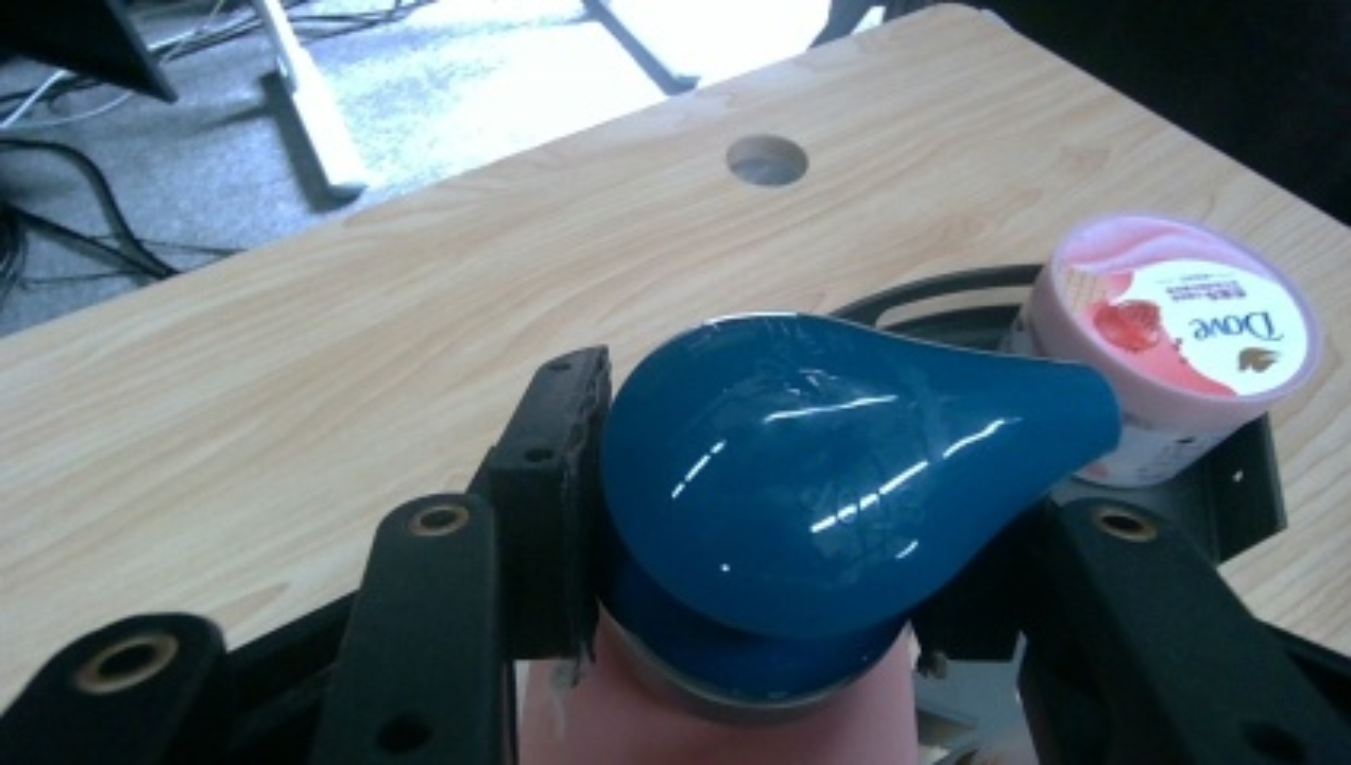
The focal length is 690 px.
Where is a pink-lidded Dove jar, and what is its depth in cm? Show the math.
Location: (1161, 307)
Endpoints: (1078, 226), (1226, 438)
Apparent size = √((1226 − 1078)² + (438 − 226)²) = 259 px
Real size ≈ 9.7 cm
Depth = focal length × real size ÷ apparent size = 690 × 9.7 ÷ 259 = 25.8 cm
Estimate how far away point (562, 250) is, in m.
0.373
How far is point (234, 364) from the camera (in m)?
0.328
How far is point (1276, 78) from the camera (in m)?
1.044
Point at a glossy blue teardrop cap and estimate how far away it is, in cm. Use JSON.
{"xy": [826, 451], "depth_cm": 7.1}
